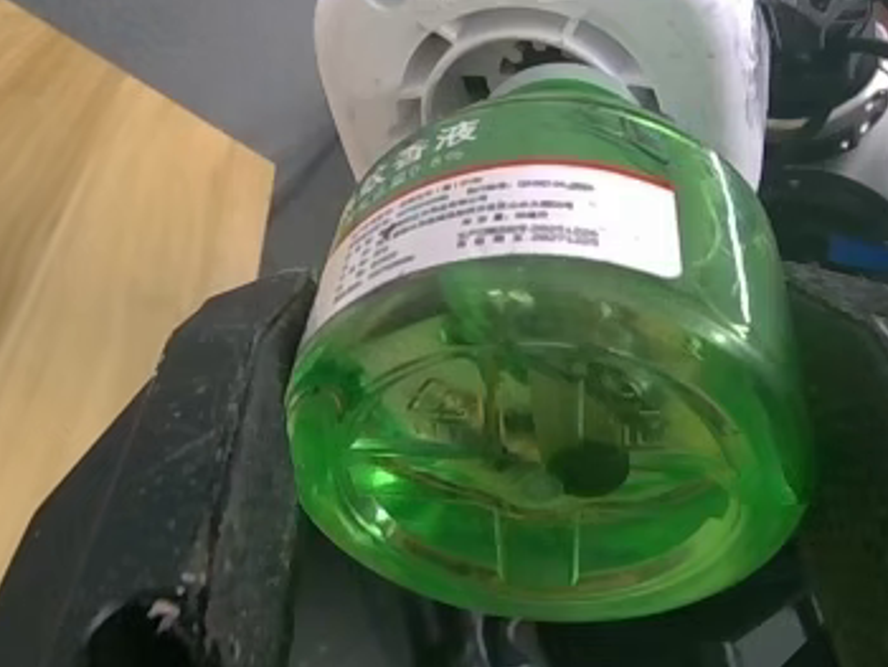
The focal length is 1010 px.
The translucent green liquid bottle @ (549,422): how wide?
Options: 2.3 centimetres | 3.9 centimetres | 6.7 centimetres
3.9 centimetres
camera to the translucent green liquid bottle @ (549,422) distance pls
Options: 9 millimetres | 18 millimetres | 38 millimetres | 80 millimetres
80 millimetres
